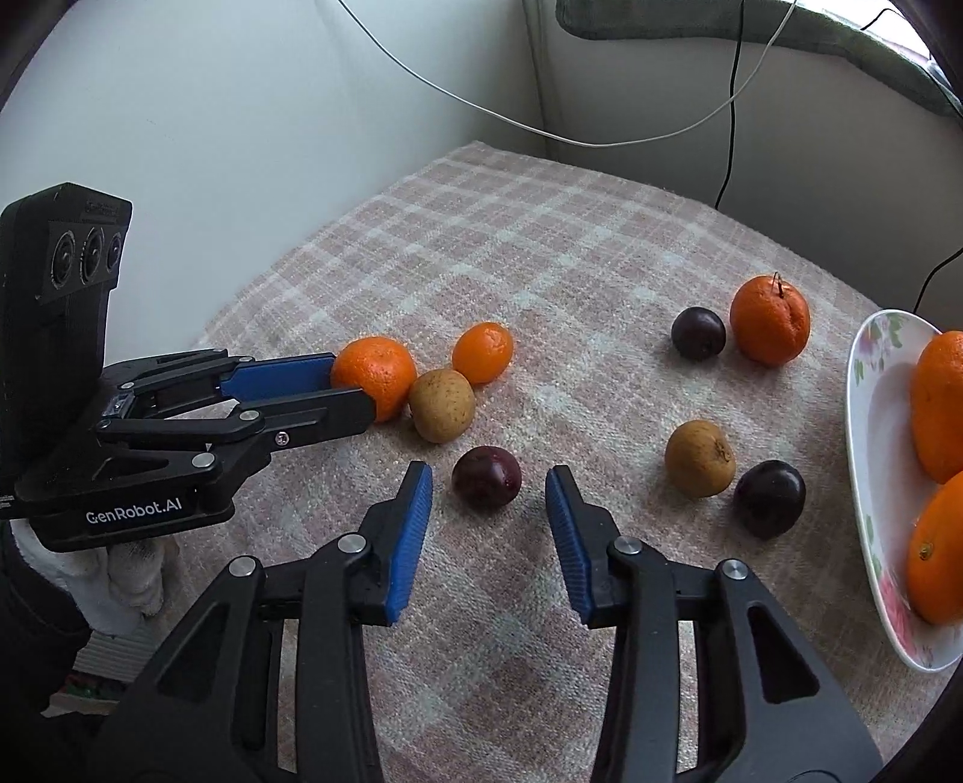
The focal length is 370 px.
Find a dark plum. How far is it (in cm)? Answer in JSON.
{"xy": [486, 477], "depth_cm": 11.9}
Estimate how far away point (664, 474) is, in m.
0.124
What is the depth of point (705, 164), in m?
0.279
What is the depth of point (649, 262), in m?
0.188
